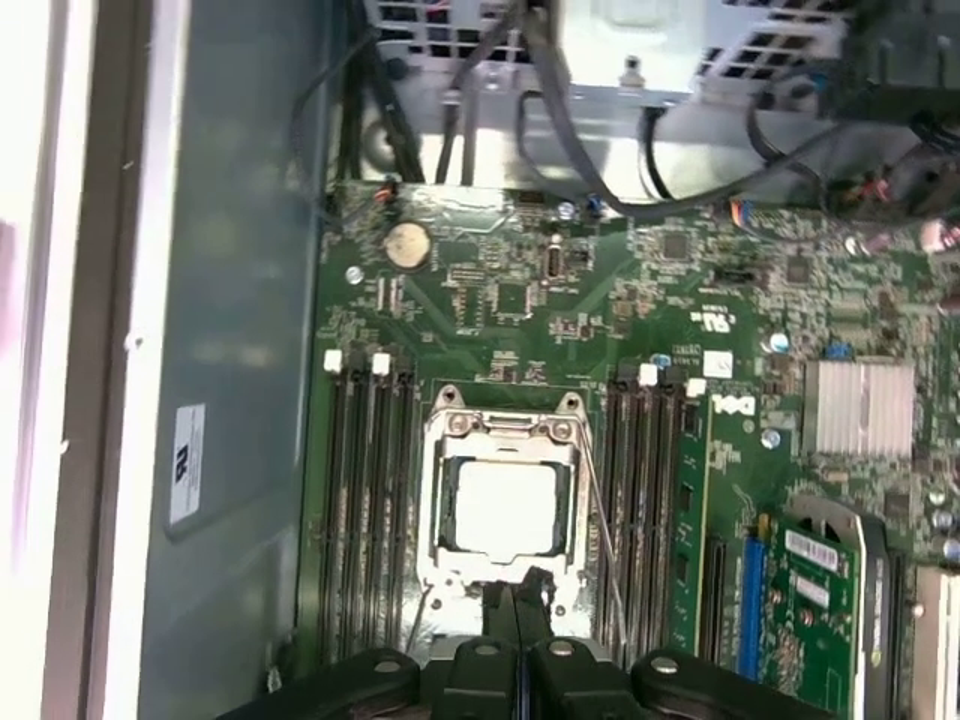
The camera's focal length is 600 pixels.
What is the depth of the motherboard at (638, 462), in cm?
27.6
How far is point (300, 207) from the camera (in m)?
0.251
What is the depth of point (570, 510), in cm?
26.7
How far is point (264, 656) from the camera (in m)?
0.245
